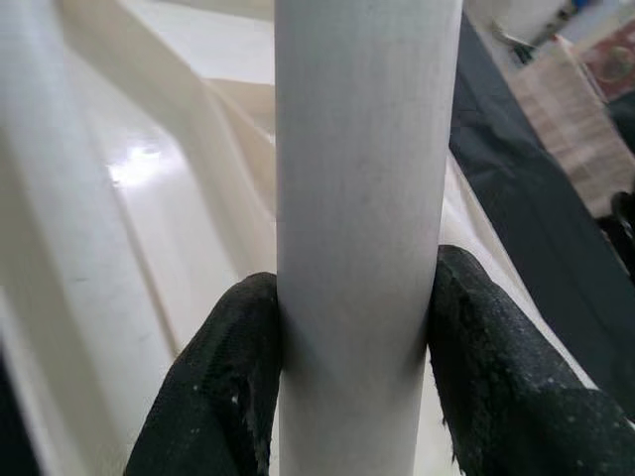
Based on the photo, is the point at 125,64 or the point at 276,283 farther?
the point at 125,64

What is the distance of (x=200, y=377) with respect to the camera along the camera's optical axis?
63 millimetres

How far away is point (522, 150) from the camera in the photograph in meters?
0.618

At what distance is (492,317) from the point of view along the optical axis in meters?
0.065

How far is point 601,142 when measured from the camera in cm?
113.1

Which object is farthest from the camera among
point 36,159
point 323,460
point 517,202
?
point 517,202

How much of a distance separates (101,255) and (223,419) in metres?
0.111

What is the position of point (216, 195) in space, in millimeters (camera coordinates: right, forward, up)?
(-59, 240, 22)

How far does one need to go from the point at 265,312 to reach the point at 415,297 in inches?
1.17

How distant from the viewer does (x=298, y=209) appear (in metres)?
0.076

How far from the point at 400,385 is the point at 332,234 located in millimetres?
36

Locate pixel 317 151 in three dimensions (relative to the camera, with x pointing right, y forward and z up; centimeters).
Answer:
(0.0, 7.1, 1.4)

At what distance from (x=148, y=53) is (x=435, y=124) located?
0.746 ft

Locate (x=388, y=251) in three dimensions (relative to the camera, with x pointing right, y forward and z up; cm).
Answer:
(1.3, 7.2, -0.4)

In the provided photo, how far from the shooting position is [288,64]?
73 mm

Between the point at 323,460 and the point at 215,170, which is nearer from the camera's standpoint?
the point at 323,460

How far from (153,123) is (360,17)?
8.16 inches

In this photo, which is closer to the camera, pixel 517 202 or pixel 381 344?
pixel 381 344

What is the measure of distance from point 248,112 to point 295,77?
0.651ft

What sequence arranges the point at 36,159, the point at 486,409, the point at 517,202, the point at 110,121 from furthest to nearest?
the point at 517,202, the point at 110,121, the point at 36,159, the point at 486,409

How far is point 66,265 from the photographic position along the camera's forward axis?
141 millimetres

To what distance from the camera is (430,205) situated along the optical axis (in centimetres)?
7.4

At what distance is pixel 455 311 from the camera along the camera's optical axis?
0.241ft
